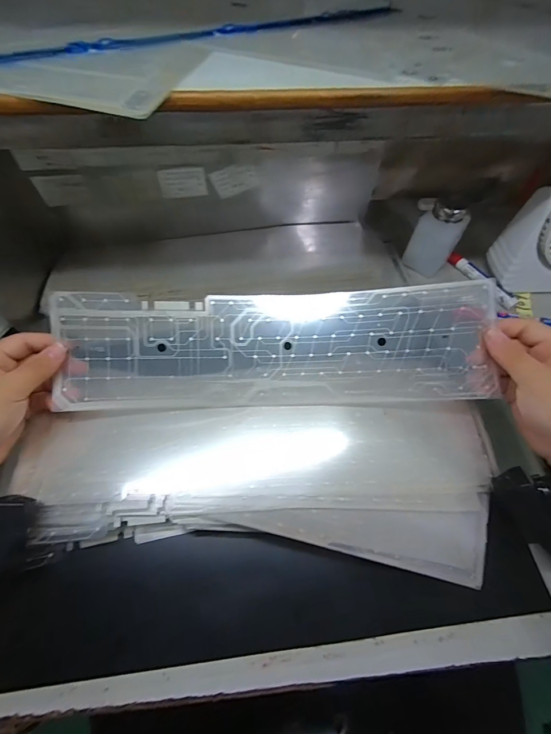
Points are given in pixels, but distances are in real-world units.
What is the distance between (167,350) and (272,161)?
299mm

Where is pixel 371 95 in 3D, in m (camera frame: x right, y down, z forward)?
(0.070, -0.198, 0.247)

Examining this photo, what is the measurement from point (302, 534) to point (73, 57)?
0.43 m

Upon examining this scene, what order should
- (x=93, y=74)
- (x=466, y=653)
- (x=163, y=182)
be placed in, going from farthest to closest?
(x=163, y=182) → (x=466, y=653) → (x=93, y=74)

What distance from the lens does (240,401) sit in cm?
33.8

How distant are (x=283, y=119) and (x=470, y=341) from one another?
0.821 feet

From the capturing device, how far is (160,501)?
298mm

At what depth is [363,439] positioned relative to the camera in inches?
12.85

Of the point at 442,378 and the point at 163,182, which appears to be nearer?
the point at 442,378

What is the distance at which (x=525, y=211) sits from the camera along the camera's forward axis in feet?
1.37

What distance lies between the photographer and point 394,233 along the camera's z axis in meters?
0.54

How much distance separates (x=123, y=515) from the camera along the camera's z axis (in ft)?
0.99

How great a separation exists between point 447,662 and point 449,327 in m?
0.28

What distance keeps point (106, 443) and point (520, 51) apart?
0.49 meters

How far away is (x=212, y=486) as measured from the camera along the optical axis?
0.30 metres

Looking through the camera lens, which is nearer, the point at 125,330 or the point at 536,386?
the point at 536,386

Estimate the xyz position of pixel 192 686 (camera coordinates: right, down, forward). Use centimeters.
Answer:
(-6.4, 25.0, 26.5)

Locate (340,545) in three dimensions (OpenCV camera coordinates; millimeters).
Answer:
(57, 156, 295)

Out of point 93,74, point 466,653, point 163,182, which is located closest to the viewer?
point 93,74

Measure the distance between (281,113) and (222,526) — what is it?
1.104 ft

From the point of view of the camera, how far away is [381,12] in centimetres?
32.5

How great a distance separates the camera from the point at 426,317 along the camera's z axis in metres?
0.33

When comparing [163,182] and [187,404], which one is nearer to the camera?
[187,404]
